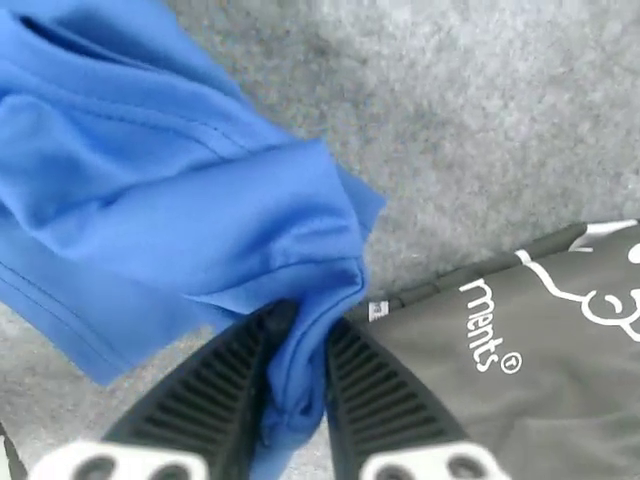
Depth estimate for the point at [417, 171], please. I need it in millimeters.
213 mm
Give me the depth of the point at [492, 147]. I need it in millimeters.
213 mm
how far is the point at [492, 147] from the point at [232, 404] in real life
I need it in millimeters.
173 mm
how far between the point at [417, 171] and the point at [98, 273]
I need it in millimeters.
155 mm
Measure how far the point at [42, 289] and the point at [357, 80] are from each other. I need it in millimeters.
170 mm
